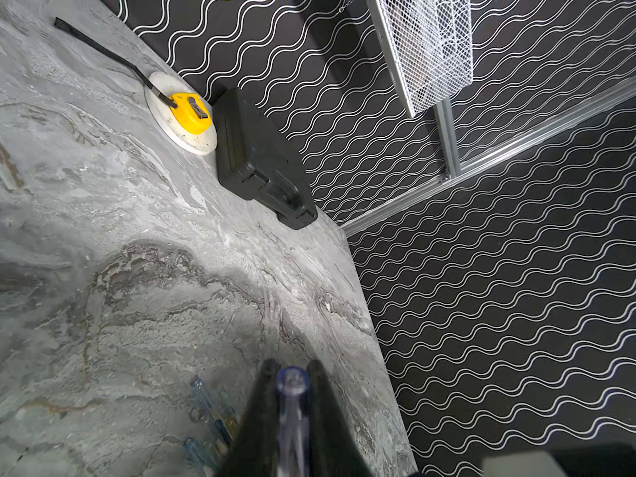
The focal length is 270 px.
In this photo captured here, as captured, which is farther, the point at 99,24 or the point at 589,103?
the point at 589,103

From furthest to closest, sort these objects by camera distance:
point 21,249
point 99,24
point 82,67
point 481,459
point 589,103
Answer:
point 589,103 > point 481,459 > point 99,24 > point 82,67 > point 21,249

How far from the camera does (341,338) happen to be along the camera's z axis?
577 mm

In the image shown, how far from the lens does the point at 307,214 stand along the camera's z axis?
0.529m

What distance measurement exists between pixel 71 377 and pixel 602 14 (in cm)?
99.8

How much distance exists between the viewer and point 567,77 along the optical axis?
686mm

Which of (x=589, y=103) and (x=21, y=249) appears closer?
(x=21, y=249)

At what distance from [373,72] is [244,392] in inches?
23.02

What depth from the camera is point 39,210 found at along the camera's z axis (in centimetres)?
18.1

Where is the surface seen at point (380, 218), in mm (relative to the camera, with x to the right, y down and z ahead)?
(220, -73, 984)

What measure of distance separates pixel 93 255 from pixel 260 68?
17.12 inches

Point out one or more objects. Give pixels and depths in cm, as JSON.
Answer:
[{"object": "bluish translucent protective cover", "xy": [292, 384], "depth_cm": 8.8}]

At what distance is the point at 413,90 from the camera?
457 mm

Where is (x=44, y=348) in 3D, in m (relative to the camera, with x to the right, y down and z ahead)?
(-0.175, 0.066, 0.159)

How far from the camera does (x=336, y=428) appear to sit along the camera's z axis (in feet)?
0.218

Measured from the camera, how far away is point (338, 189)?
2.762 feet

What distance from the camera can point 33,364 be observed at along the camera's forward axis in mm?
152

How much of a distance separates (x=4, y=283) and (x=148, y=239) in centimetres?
10.9
